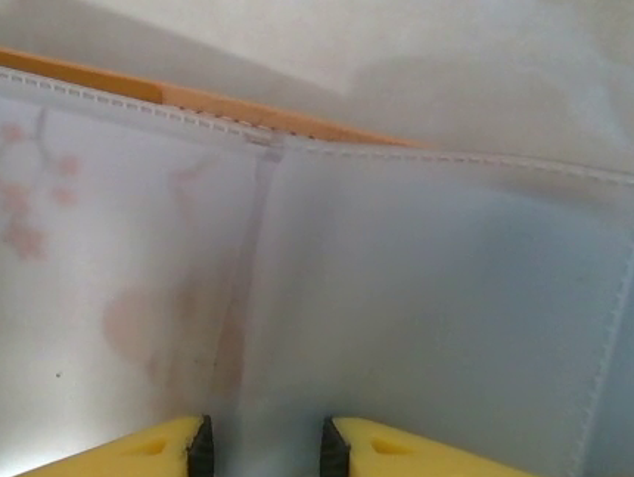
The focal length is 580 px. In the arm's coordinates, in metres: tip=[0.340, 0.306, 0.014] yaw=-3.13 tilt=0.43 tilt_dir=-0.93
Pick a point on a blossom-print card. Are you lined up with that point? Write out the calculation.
Blossom-print card: at (18, 180)
Where the gripper would land: (272, 444)
Offset right in the image ≈ -0.041 m
Offset up in the image ≈ 0.042 m
Image right, in the arm's axes = (cos(yaw), sin(yaw)) = (cos(-3.13), sin(-3.13)) = (-1.000, -0.012)
Image up, in the arm's axes = (-sin(yaw), cos(yaw)) = (0.012, -1.000)
Move = offset right × image right + offset up × image up = -0.041 × (-1.000, -0.012) + 0.042 × (0.012, -1.000) = (0.042, -0.042) m
Goal = tip + move = (0.340, 0.306) + (0.042, -0.042) = (0.382, 0.264) m
Length of the move = √(0.042² + (-0.042)²) = 0.059 m
Lined up (within 0.02 m)? 0.059 ≥ 0.02, so no
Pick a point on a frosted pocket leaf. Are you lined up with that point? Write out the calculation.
Frosted pocket leaf: at (432, 309)
Where the gripper would land: (272, 444)
Offset right in the image ≈ 0.024 m
Offset up in the image ≈ 0.026 m
Image right, in the arm's axes = (cos(yaw), sin(yaw)) = (cos(-3.13), sin(-3.13)) = (-1.000, -0.012)
Image up, in the arm's axes = (-sin(yaw), cos(yaw)) = (0.012, -1.000)
Move = offset right × image right + offset up × image up = 0.024 × (-1.000, -0.012) + 0.026 × (0.012, -1.000) = (-0.024, -0.026) m
Goal = tip + move = (0.340, 0.306) + (-0.024, -0.026) = (0.316, 0.280) m
Length of the move = √((-0.024)² + (-0.026)²) = 0.035 m
Lined up (within 0.02 m)? 0.035 ≥ 0.02, so no
